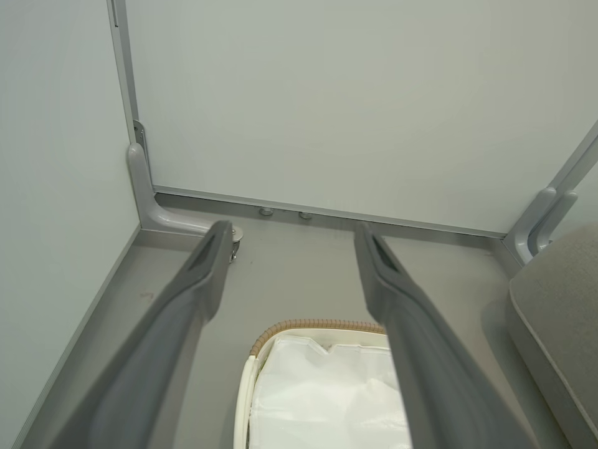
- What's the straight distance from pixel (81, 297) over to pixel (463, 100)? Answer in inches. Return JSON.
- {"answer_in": 29.5}
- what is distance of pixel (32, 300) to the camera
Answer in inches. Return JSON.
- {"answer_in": 12.6}
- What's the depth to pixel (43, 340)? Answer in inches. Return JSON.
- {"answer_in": 13.8}
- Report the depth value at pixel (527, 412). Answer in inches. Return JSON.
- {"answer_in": 21.7}
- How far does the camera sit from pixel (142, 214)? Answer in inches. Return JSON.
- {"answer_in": 22.8}
